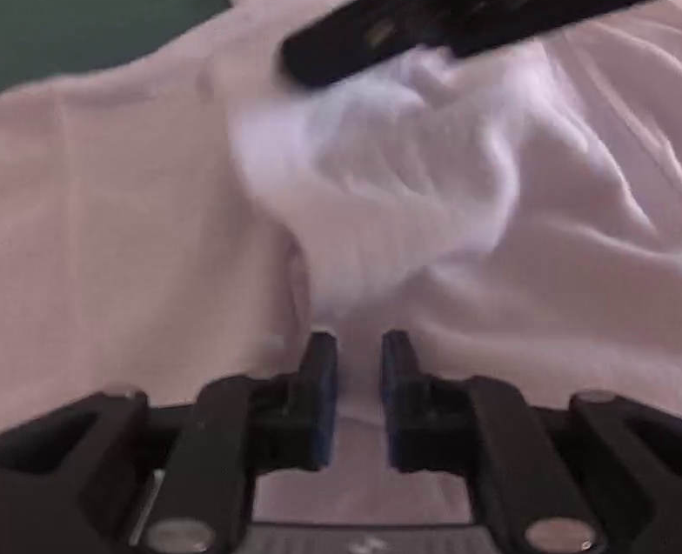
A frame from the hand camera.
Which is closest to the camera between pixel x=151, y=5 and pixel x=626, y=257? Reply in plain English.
In the comparison between pixel x=151, y=5 and pixel x=626, y=257, the closer to the camera is pixel x=626, y=257.
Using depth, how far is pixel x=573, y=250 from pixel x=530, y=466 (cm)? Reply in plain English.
A straight line from pixel x=573, y=250 to pixel x=530, y=466 would be 11 cm long.
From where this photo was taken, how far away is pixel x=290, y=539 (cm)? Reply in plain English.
Pixel x=290, y=539 has a depth from the camera of 7 cm.
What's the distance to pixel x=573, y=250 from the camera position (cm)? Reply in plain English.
The distance between the lens and pixel x=573, y=250 is 18 cm.
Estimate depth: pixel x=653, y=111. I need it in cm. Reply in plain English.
Along the camera's viewing axis, pixel x=653, y=111 is 20 cm out.
